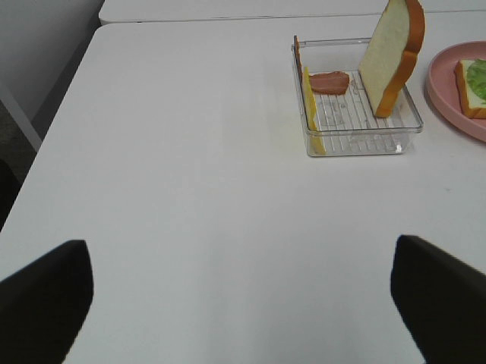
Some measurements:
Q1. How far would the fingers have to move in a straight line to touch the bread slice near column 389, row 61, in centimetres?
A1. 43.0 centimetres

